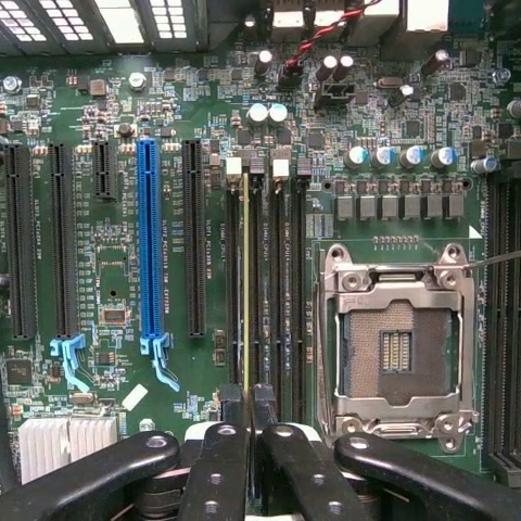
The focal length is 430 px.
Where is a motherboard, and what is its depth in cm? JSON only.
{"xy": [207, 221], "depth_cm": 20.5}
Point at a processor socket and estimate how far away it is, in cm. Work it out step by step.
Location: (398, 342)
Opposite edges: (320, 348), (473, 348)
Size in the image = 473 - 320 = 153 px
Real size ~ 7.6 cm
Distance from the camera = focal length * real size / size in the image = 430 * 7.6 / 153 = 21.4 cm
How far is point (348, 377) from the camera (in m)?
0.21
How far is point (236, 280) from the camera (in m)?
0.20
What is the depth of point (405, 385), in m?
0.21
